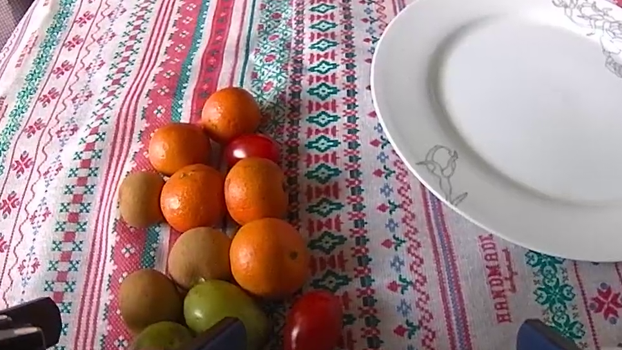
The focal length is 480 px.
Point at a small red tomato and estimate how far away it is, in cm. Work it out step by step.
Pixel: (314, 318)
Edges: (285, 325), (342, 333)
Apparent span = √((342 − 285)² + (333 − 325)²) = 58 px
Real span ≈ 2.1 cm
Distance = focal length × real span ÷ apparent span = 480 × 2.1 ÷ 58 = 17.4 cm
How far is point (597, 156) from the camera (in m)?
0.225
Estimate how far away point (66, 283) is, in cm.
19.7
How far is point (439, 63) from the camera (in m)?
0.257
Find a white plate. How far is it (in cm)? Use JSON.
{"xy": [536, 105], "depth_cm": 24.3}
